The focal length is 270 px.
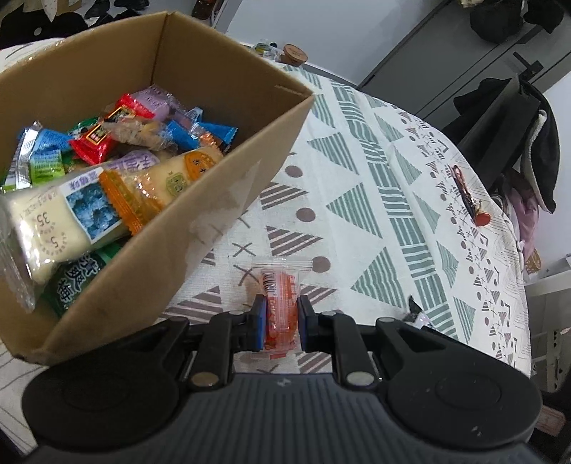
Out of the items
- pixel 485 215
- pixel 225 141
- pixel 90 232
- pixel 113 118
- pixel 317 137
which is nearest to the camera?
pixel 90 232

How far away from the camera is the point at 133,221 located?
0.110 meters

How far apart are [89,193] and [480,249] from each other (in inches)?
22.25

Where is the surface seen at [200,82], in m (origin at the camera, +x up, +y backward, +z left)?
(0.122, -0.176, 0.065)

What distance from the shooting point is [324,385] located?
0.058m

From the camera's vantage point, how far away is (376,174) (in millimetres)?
324

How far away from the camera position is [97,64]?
0.117 metres

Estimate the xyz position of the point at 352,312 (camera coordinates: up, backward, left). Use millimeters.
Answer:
(-61, -207, -57)

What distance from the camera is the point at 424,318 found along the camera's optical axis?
0.242 meters

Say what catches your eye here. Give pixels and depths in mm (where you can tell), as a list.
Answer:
- small orange snack packet (280, 303): 144 mm
- red cap (482, 219): 451 mm
- open cardboard box (221, 200)
- patterned tablecloth (375, 200): 298 mm
- brown lidded jar (293, 54): 1024 mm

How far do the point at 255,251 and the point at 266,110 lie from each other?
104 mm

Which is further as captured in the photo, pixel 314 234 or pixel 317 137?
pixel 317 137

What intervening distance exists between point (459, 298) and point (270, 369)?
291mm

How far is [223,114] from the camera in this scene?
0.627 ft

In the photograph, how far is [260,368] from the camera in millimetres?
153

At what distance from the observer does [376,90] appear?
1.330m

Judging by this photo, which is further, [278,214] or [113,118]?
[278,214]

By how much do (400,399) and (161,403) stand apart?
5.5cm
